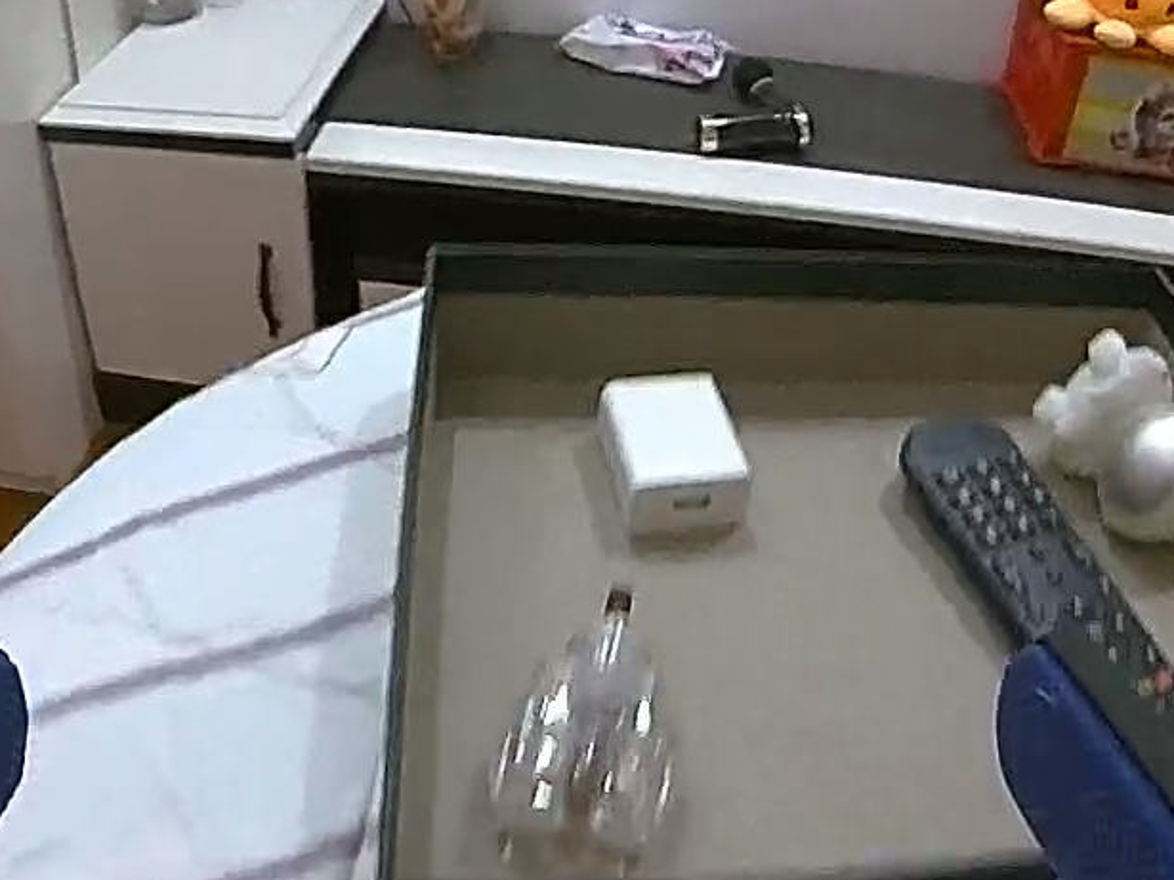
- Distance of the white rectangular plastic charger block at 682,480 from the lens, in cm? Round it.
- 36 centimeters.
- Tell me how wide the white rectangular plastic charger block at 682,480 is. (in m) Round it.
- 0.04 meters
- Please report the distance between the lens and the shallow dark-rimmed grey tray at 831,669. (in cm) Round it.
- Maybe 32 centimeters.
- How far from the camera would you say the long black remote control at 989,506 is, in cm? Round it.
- Depth: 35 centimeters.
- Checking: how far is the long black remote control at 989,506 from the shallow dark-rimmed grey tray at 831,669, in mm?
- It's about 80 millimeters.
